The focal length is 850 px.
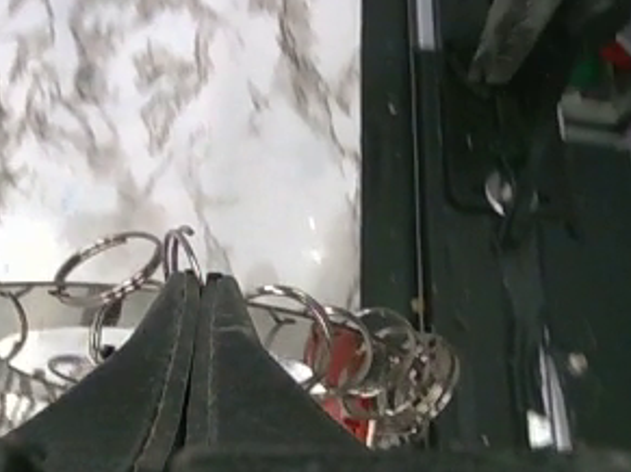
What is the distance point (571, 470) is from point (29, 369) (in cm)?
38.8

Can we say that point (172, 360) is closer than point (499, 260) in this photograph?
Yes

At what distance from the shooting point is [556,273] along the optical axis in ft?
1.556

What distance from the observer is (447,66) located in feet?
1.686

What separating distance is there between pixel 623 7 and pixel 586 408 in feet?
0.650

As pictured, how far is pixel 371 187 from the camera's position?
1.567 ft

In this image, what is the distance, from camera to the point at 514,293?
46.5 cm

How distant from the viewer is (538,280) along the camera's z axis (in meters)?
0.471

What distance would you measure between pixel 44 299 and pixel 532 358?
24.9 centimetres

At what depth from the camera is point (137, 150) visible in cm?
45.0

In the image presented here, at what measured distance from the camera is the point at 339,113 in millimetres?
490

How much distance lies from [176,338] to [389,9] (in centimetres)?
45.6

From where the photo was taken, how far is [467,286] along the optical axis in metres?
0.462

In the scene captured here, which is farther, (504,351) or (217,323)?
(504,351)

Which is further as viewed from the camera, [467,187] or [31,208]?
[467,187]

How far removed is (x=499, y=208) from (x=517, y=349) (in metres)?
0.079

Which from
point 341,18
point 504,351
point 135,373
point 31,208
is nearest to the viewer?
point 135,373

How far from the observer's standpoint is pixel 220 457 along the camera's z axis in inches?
1.33

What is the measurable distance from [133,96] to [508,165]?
8.43 inches

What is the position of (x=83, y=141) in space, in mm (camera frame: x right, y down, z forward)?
(-124, -51, 445)

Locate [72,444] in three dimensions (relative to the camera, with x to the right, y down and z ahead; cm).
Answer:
(-2.2, 1.9, 7.6)

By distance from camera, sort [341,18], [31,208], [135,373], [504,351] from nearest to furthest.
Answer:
[135,373], [31,208], [504,351], [341,18]

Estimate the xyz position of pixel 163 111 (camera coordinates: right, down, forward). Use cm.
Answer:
(-8.4, -6.9, 46.4)
